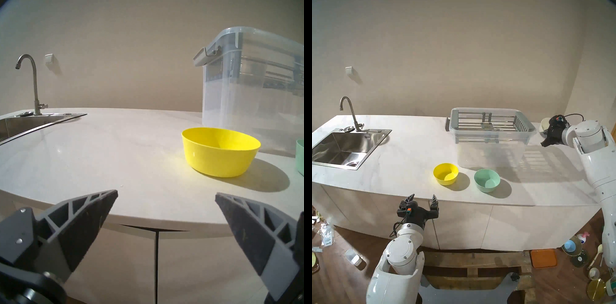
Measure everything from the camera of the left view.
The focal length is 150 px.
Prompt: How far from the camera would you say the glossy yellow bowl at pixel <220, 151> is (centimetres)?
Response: around 16.8 cm

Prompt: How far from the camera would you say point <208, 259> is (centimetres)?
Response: around 12.7 cm

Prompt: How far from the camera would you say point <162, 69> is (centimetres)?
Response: around 105.2 cm

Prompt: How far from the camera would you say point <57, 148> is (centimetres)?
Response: around 30.0 cm

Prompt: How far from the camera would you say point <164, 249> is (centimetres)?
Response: around 13.3 cm

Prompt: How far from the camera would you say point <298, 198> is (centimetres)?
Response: around 14.2 cm

